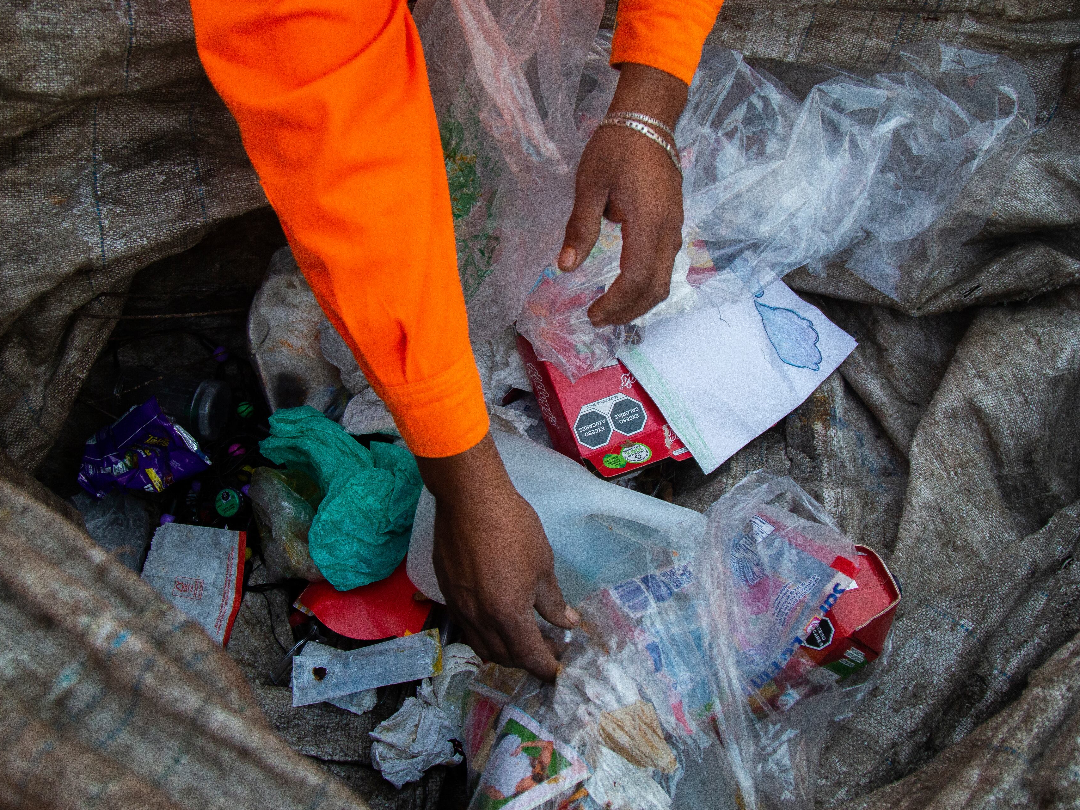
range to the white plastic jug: 1003 millimeters
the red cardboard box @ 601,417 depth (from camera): 1041 millimeters
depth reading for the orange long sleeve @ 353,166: 681 millimeters
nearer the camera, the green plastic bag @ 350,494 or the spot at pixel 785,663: the spot at pixel 785,663
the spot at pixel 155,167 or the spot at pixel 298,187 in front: the spot at pixel 298,187
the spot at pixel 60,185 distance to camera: 952 millimeters
